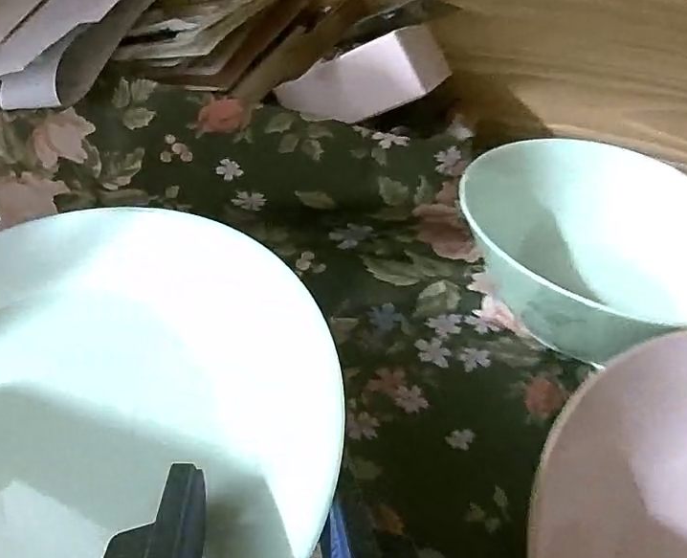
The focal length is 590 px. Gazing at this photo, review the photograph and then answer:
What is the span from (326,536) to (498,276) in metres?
0.149

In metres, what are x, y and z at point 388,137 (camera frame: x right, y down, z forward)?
(0.022, -0.065, 0.265)

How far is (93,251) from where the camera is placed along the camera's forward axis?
18.5 cm

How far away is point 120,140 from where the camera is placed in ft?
0.830

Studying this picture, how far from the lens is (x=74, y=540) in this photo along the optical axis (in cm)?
12.3

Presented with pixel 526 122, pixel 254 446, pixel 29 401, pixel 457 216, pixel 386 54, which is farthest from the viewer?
pixel 526 122

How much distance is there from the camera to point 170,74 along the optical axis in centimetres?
24.6

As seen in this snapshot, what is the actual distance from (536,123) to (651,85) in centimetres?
7.2

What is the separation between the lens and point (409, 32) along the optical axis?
26.3 cm

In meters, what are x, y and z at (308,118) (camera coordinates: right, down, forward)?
(-0.014, -0.070, 0.250)

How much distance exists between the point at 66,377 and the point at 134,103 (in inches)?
5.42

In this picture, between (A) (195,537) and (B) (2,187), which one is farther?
(B) (2,187)

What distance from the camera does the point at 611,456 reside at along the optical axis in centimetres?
17.1

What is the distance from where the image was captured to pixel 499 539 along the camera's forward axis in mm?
185

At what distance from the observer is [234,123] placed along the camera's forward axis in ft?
0.811

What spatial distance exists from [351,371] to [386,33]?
151mm

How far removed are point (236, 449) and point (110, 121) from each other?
0.184 meters

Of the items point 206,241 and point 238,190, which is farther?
point 238,190

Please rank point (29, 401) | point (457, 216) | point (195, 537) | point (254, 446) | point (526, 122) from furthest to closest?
point (526, 122) > point (457, 216) > point (29, 401) > point (254, 446) > point (195, 537)

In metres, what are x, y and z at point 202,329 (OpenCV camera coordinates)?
(-0.039, 0.014, 0.159)

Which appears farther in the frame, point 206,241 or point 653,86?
point 653,86

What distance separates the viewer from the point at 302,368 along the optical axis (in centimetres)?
13.0

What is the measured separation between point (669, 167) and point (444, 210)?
125 mm
